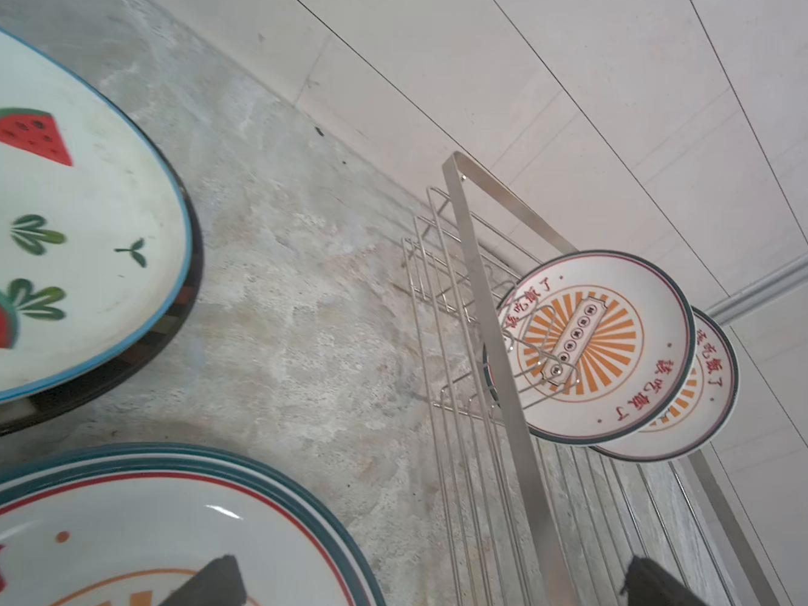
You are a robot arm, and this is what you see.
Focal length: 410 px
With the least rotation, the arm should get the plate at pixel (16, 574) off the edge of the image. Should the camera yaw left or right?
right
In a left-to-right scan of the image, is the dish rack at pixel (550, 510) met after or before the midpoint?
after
